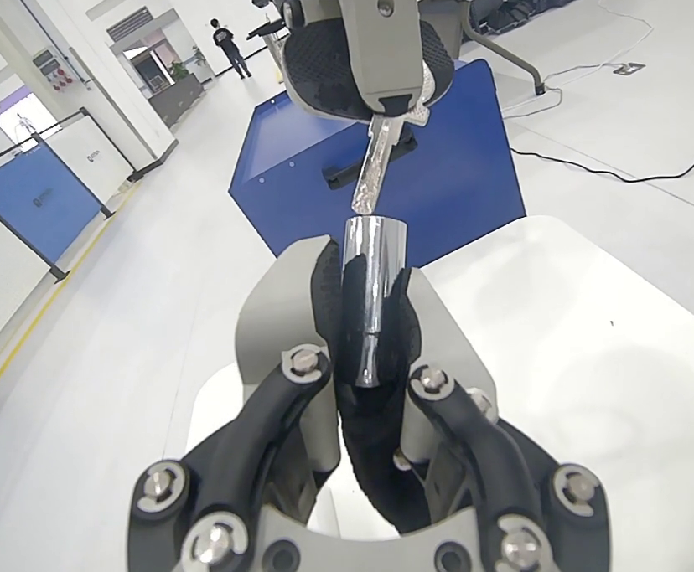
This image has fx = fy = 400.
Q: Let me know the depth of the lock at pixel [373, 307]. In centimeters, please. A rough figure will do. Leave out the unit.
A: 12
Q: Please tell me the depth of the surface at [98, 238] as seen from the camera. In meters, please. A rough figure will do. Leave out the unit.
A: 4.54
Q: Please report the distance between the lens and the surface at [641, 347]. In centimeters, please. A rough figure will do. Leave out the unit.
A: 36
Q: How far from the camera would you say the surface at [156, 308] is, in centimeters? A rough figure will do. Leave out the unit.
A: 247
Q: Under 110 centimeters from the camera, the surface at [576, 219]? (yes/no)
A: No
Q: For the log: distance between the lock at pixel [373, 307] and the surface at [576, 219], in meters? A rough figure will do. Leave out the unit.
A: 1.60
